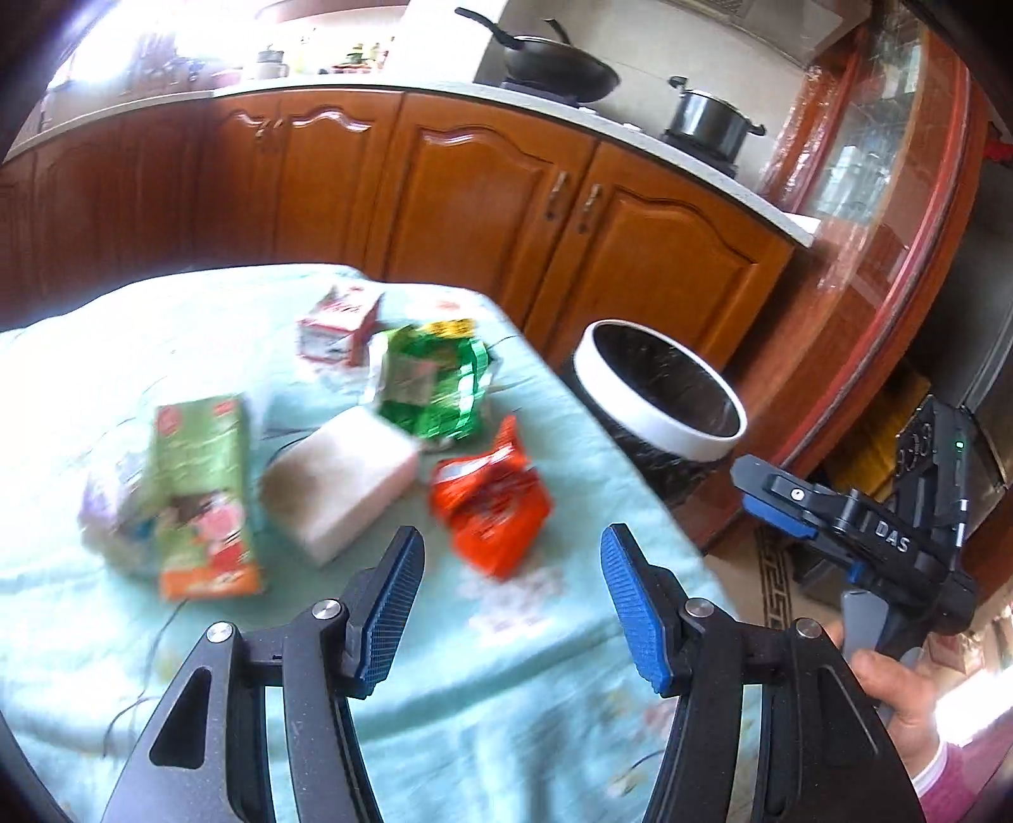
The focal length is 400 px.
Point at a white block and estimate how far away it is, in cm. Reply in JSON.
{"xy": [345, 482], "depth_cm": 19.5}
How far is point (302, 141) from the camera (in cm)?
79.7
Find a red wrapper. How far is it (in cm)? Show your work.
Pixel: (490, 501)
Edge pixels: (468, 455), (526, 553)
Size in pixels = √((526 - 468)² + (553 - 455)²) = 114 px
Physical size ≈ 6.8 cm
Distance = focal length × physical size / size in pixels = 400 × 6.8 / 114 = 23.9 cm
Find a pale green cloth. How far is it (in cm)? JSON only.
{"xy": [443, 697], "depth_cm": 16.2}
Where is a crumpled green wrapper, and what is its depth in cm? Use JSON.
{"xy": [434, 387], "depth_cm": 26.0}
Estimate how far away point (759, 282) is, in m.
0.707
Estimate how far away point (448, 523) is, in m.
0.229
